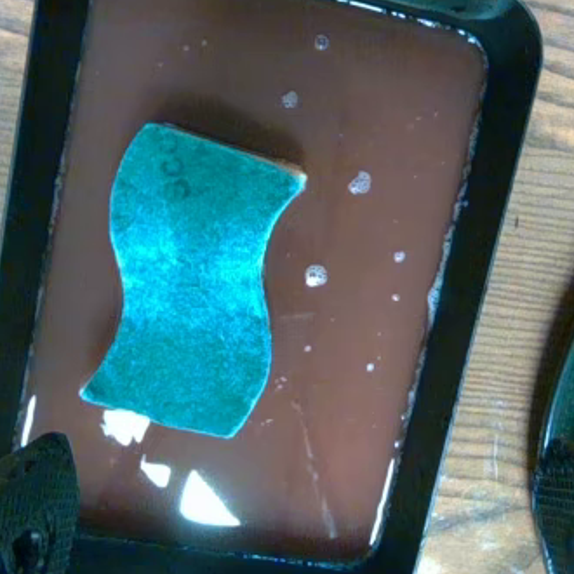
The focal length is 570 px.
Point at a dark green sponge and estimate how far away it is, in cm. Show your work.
Pixel: (200, 197)
Opposite edges: (162, 423), (216, 143)
Span in pixels = √((216 - 162)² + (423 - 143)²) = 285 px
Actual span ≈ 11.4 cm
Depth = focal length × actual span / span in pixels = 570 × 11.4 / 285 = 22.8 cm
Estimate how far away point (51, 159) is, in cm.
22.7
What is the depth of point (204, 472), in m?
0.261
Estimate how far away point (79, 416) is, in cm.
25.1
